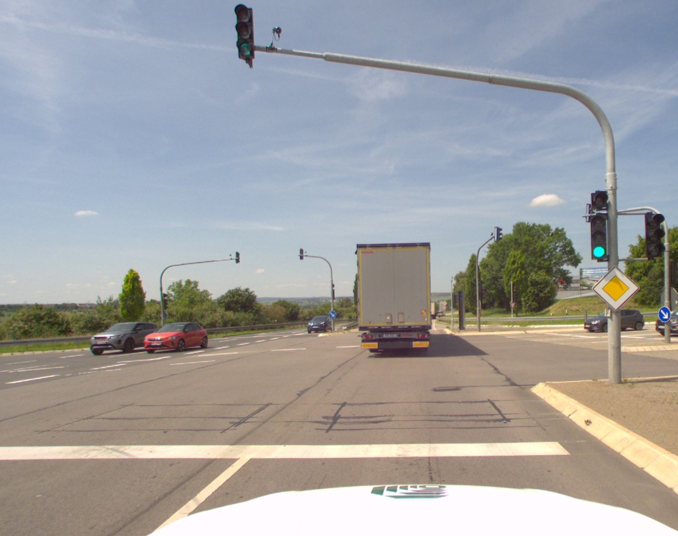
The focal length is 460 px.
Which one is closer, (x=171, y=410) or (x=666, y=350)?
(x=171, y=410)

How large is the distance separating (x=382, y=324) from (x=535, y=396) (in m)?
7.98

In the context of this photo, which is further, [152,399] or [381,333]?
[381,333]

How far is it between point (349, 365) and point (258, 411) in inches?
257

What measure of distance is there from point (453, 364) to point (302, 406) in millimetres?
6591

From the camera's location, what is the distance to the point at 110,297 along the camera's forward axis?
162 feet

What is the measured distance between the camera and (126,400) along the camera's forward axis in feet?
29.6

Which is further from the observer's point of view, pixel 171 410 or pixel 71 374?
pixel 71 374

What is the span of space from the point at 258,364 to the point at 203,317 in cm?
4342

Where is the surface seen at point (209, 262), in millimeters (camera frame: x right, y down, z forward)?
(-9766, -260, 37686)

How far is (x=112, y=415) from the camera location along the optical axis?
7.73 m

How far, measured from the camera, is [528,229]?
65247 mm

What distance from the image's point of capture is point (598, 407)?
233 inches

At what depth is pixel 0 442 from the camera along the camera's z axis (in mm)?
6291

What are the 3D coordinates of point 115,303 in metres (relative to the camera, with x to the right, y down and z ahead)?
(-21.92, 3.80, 49.41)

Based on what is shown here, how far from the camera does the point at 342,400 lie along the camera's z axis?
817 cm

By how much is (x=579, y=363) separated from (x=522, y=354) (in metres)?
3.47

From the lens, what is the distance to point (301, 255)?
3673cm

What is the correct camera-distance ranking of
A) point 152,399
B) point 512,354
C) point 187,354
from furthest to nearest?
point 187,354
point 512,354
point 152,399

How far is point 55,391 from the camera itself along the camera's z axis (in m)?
10.8

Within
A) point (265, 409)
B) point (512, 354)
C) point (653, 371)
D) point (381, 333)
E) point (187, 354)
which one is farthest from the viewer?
point (187, 354)

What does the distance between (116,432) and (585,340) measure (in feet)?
74.5

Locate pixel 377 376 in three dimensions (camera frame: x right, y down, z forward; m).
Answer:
(0.99, 2.66, 11.18)
